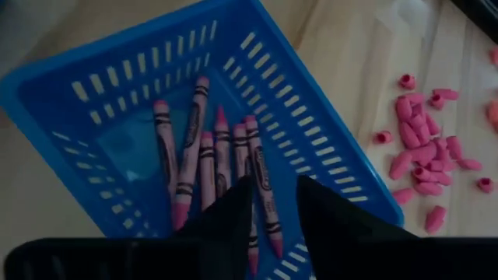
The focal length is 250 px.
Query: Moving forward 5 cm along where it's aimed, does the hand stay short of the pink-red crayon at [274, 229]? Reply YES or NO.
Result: NO
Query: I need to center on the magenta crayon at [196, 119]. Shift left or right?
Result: left
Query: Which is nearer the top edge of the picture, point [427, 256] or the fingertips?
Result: the fingertips
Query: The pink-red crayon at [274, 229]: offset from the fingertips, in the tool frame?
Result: 0.4 cm to the right, 5.0 cm down, 3.2 cm forward
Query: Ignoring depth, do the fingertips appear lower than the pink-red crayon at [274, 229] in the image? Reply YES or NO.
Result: NO
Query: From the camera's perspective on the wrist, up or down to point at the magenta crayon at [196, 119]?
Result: up
